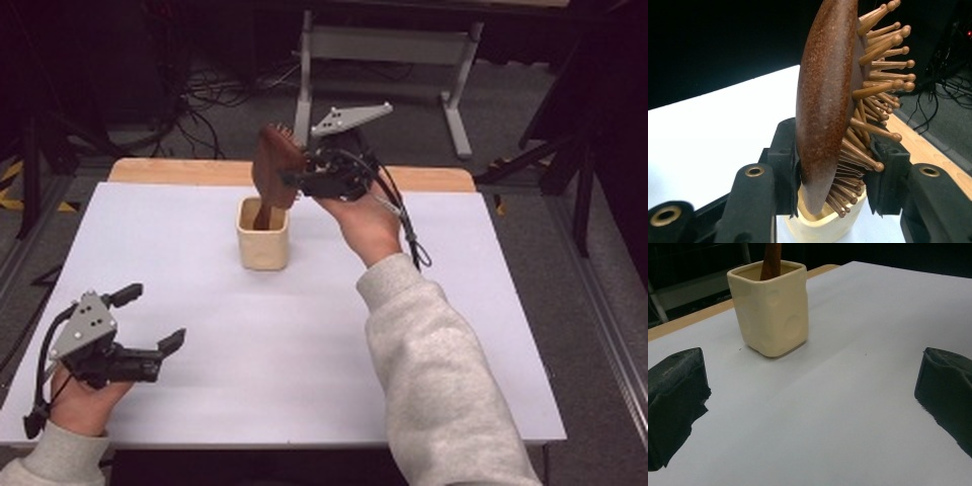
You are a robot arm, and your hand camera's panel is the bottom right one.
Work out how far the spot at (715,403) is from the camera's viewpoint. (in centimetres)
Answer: Its depth is about 24.6 cm.
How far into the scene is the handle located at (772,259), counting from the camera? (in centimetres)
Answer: Its depth is about 26.6 cm.
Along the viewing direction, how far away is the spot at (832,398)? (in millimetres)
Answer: The spot at (832,398) sits about 250 mm away.
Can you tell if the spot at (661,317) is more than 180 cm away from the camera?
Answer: No
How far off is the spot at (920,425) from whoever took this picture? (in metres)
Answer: It's about 0.221 m away.
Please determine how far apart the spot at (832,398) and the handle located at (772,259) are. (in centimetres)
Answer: Around 18.2 cm.
